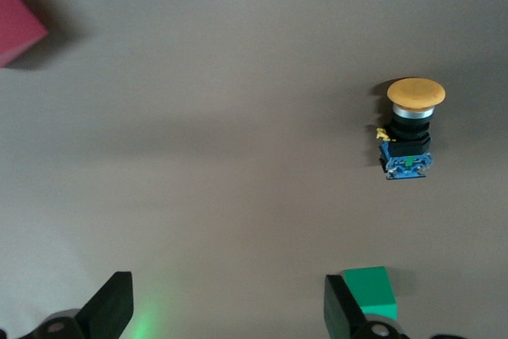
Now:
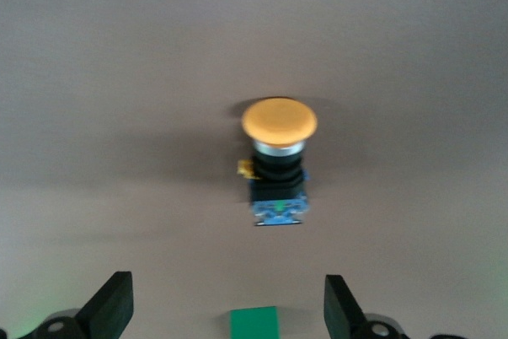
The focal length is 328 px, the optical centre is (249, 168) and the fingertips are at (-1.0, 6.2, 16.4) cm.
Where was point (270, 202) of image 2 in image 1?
[402, 158]
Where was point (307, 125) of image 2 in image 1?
[440, 93]
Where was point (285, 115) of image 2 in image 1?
[420, 88]
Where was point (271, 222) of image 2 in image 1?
[401, 176]
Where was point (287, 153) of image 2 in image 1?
[422, 116]
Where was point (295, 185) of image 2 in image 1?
[424, 143]
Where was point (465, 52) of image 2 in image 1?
out of view
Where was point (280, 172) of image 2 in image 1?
[413, 132]
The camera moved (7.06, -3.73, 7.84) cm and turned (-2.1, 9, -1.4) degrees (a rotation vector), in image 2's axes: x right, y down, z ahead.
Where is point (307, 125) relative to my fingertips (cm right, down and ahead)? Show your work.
Same point in image 1: (440, 93)
Lens distortion: small
Without the rotation = (440, 93) rotated by (2.1, -9, 1.4) degrees = (379, 90)
Shift in x = 379 - 307 = 72 px
Pixels from centre = 379 - 249 = 130 px
Depth = (focal length × move right - pixels from centre × move ahead) / shift = (328 × 7.06 - 130 × 7.84) / 72 = (2315.68 - 1019.2) / 72 = 1296.48 / 72 = 18.0 cm
Right of the camera = (x - centre x) × depth / focal length = (307 - 249) × 18.0 / 328 = 3.2 cm
Down from the camera = (y - centre y) × depth / focal length = (125 - 168) × 18.0 / 328 = -2.4 cm
Offset = (right, down, depth) - fingertips = (3.2, -2.4, 18.0) - (-1.0, 6.2, 16.4) = (4.2, -8.6, 1.6) cm
Between the fingers? no
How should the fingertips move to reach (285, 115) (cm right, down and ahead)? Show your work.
Same point in image 1: (420, 88)
Lens distortion: small
Without the rotation = (420, 88) rotated by (2.1, -9, 1.4) degrees = (362, 84)
Shift in x = 362 - 285 = 77 px
Pixels from centre = 362 - 249 = 113 px
Depth = (focal length × move right - pixels from centre × move ahead) / shift = (328 × 7.06 - 113 × 7.84) / 77 = (2315.68 - 885.92) / 77 = 1429.76 / 77 = 18.6 cm
Right of the camera = (x - centre x) × depth / focal length = (285 - 249) × 18.6 / 328 = 2.0 cm
Down from the camera = (y - centre y) × depth / focal length = (115 - 168) × 18.6 / 328 = -3.0 cm
Offset = (right, down, depth) - fingertips = (2.0, -3.0, 18.6) - (-1.0, 6.2, 16.4) = (3.0, -9.2, 2.2) cm
Between the fingers? no
